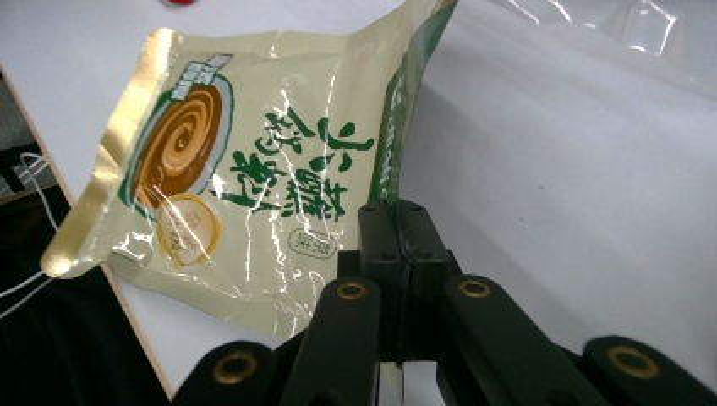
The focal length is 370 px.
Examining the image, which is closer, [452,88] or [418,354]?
[418,354]

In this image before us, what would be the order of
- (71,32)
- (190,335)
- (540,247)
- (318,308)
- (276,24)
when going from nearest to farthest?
(318,308) → (540,247) → (190,335) → (276,24) → (71,32)

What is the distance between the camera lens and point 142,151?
0.157m

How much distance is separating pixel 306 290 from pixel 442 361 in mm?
69

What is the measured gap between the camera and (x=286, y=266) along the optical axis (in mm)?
140

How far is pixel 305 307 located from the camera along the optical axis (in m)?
0.133

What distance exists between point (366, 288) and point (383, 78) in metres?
0.090

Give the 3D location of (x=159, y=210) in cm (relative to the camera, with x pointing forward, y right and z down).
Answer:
(14.7, -8.0, 0.2)

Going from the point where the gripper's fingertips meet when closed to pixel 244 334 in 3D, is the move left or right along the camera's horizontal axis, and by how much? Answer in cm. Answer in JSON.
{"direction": "left", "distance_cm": 5.2}

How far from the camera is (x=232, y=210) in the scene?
0.143 metres

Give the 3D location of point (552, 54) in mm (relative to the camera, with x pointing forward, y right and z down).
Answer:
(142, 76, -58)

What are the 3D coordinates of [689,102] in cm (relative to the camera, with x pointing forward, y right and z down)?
(12.5, 11.4, -3.5)

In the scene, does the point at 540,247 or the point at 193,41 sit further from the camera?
the point at 193,41

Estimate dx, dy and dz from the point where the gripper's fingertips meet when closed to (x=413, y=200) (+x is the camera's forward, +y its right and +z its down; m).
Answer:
(0.026, 0.012, -0.010)

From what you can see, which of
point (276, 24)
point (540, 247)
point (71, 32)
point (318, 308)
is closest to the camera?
point (318, 308)

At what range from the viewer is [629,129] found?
127 millimetres

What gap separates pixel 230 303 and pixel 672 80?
181 mm

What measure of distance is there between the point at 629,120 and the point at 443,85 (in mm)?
67

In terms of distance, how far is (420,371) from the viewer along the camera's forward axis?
104mm

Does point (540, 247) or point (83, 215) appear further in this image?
point (83, 215)

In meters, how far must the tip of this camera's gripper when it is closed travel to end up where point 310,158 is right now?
0.050

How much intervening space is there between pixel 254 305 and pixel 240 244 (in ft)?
0.079

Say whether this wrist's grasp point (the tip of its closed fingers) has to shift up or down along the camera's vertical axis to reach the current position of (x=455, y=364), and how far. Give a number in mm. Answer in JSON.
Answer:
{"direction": "down", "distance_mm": 22}

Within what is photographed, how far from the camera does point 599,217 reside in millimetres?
122

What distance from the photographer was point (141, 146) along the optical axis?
159 mm

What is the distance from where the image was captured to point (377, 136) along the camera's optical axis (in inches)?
5.01

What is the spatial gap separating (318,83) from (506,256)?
0.325 ft
